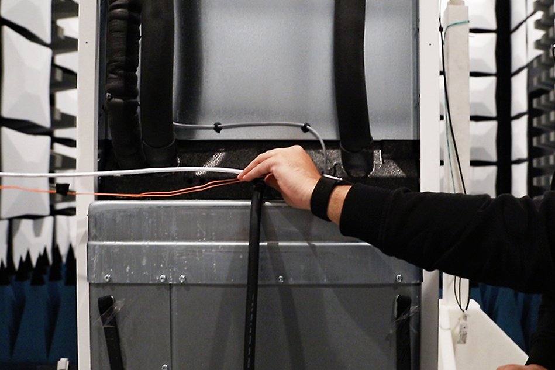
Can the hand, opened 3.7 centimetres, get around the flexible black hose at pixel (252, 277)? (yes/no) yes
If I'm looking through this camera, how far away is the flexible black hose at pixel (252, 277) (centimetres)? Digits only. 96.8
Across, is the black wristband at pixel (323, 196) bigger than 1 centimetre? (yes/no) yes
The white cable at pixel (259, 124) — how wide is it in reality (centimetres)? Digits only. 0.6
